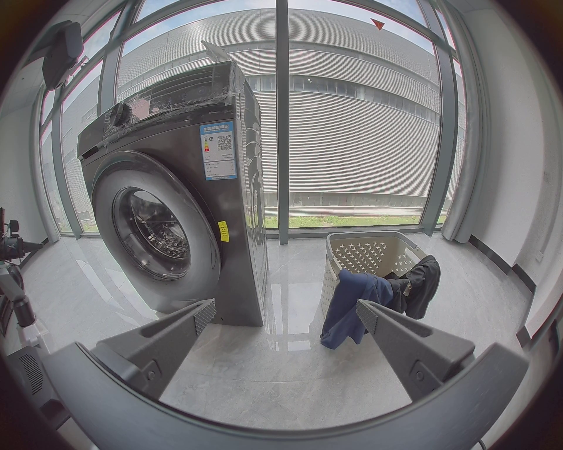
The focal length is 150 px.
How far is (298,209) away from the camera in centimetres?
118.3

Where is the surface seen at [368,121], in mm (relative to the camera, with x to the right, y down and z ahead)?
(623, -745, 876)

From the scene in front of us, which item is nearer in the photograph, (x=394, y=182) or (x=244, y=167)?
(x=244, y=167)

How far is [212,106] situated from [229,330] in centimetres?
74.6

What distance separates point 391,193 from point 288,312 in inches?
49.09

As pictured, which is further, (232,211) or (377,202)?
(377,202)

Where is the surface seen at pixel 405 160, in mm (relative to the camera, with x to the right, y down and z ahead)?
(1035, -544, 1003)

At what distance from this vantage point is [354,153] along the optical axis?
3.247 ft

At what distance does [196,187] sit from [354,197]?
1156mm

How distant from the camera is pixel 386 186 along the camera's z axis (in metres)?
1.115

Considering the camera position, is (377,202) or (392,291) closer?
(392,291)

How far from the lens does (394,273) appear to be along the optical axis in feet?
1.930

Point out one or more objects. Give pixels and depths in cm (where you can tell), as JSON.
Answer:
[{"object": "basket", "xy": [366, 254], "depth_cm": 62.4}, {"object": "white wall", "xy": [515, 175]}, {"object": "blue garment", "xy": [352, 305], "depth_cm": 35.8}]

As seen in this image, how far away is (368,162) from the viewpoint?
1.021 m

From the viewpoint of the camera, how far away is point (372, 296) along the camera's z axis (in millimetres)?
333

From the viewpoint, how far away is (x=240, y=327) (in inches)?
22.16

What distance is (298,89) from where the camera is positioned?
0.783 m

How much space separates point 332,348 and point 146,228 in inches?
28.74
